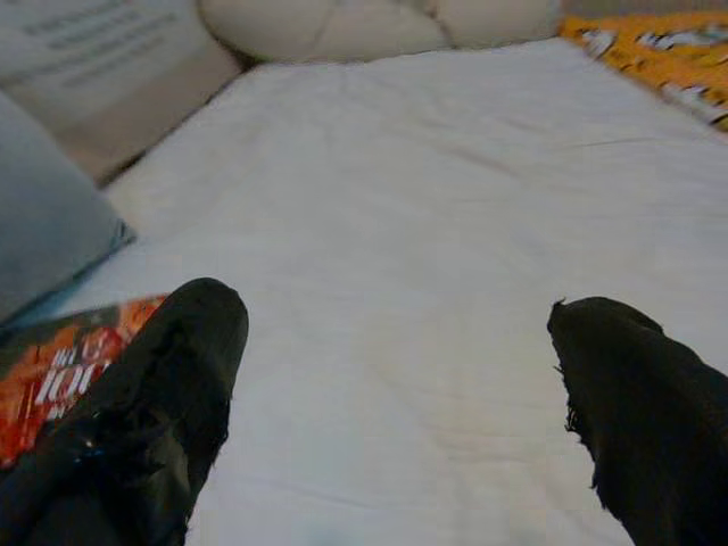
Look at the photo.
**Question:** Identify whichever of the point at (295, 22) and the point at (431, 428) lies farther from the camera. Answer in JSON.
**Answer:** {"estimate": "point at (295, 22)"}

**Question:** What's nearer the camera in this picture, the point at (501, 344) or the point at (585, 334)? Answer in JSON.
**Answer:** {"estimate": "point at (585, 334)"}

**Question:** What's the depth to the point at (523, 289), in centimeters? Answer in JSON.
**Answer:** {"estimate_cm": 34.3}

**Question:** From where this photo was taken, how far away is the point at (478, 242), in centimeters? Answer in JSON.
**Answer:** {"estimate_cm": 39.6}

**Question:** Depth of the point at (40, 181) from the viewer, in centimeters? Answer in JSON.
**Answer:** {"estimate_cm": 35.8}

